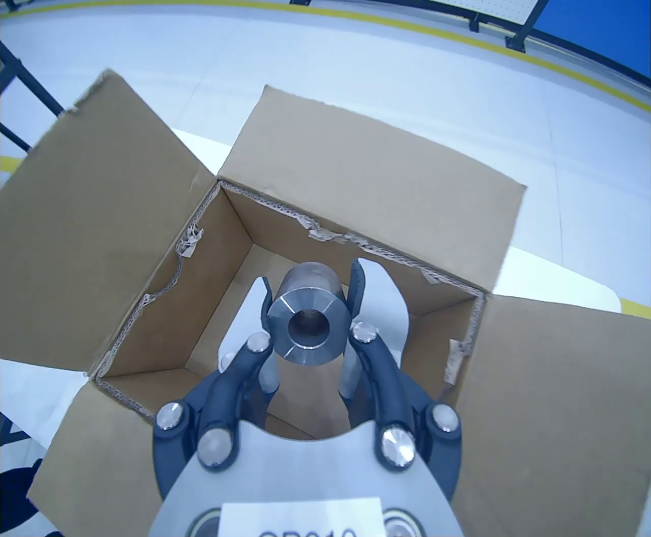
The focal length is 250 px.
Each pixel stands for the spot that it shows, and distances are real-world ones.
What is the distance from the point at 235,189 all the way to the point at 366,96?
1436mm

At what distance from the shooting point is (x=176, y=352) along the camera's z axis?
32.1cm

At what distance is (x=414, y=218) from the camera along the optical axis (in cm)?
23.9

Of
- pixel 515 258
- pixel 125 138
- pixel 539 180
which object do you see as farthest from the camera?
pixel 539 180

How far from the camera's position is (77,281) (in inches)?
7.06

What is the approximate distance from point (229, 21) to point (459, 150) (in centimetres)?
174.0

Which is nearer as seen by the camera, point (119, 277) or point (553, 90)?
point (119, 277)

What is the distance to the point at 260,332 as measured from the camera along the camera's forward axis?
0.091 metres

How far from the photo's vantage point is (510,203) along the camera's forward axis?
0.237 m

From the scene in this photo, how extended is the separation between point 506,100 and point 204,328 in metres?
1.961

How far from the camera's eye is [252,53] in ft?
4.613

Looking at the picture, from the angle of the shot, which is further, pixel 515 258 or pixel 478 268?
pixel 515 258

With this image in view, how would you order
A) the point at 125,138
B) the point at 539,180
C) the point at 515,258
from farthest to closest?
the point at 539,180
the point at 515,258
the point at 125,138

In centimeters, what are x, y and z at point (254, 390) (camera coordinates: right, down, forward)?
(-2.1, 3.8, 8.1)

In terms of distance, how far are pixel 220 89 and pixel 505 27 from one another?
1.898 m

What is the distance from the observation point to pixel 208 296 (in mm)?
339

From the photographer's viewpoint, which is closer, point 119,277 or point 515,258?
point 119,277

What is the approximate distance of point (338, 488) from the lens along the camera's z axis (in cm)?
5.2

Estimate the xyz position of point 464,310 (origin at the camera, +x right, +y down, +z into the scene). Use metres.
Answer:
(0.150, 0.038, 0.247)

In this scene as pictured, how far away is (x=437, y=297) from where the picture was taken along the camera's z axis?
0.275m

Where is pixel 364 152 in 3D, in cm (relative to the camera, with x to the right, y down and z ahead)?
(4.9, -12.6, 25.1)

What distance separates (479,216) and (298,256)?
232mm

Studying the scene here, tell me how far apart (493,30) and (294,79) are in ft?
4.694
